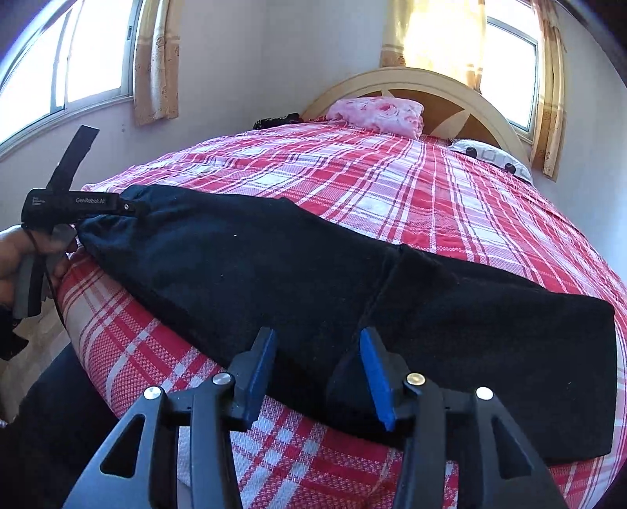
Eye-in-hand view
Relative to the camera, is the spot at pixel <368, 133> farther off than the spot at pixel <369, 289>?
Yes.
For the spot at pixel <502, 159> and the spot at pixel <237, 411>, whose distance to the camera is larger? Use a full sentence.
Depth comparison of the spot at pixel <502, 159> and the spot at pixel <237, 411>: the farther is the spot at pixel <502, 159>.
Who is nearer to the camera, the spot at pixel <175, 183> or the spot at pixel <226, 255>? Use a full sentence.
Of the spot at pixel <175, 183> and the spot at pixel <226, 255>, the shallower in depth is the spot at pixel <226, 255>.
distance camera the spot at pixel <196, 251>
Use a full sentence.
Looking through the camera, the spot at pixel <196, 251> is about 17.4 cm away.
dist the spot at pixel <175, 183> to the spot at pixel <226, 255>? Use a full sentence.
distance from the spot at pixel <175, 183> to the spot at pixel <226, 255> is roughly 26.1 cm
